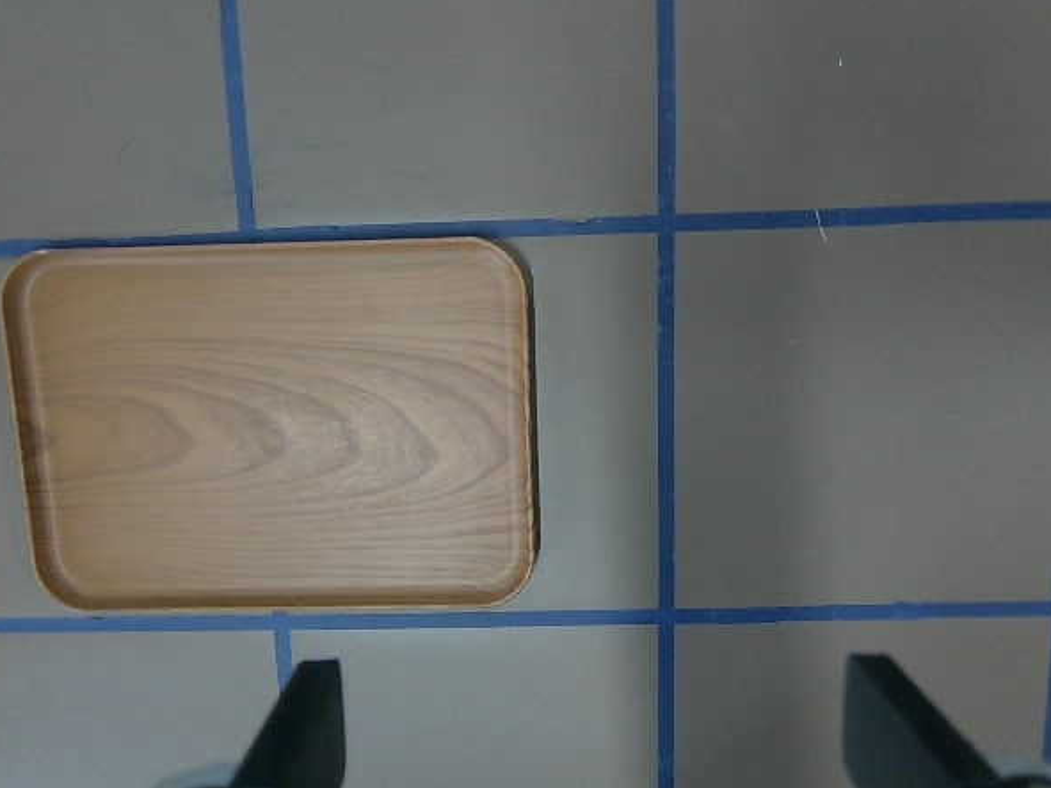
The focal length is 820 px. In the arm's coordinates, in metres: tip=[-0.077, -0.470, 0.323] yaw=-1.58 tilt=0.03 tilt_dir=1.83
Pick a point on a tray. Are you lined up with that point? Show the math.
Tray: at (288, 424)
Spot straight below the gripper: (564, 410)
Offset right in the image ≈ -0.167 m
Offset up in the image ≈ -0.007 m
Image right, in the arm's axes = (cos(yaw), sin(yaw)) = (cos(-1.58), sin(-1.58)) = (-0.009, -1.000)
Image up, in the arm's axes = (-sin(yaw), cos(yaw)) = (1.000, -0.009)
Move = offset right * image right + offset up * image up = -0.167 * (-0.009, -1.000) + (-0.007) * (1.000, -0.009) = (-0.005, 0.167) m
Goal = tip + move = (-0.077, -0.470) + (-0.005, 0.167) = (-0.082, -0.303) m
Distance to move = sqrt((-0.005)^2 + 0.167^2) = 0.167 m
Lined up (within 0.02 m)? 0.167 >= 0.02, so no
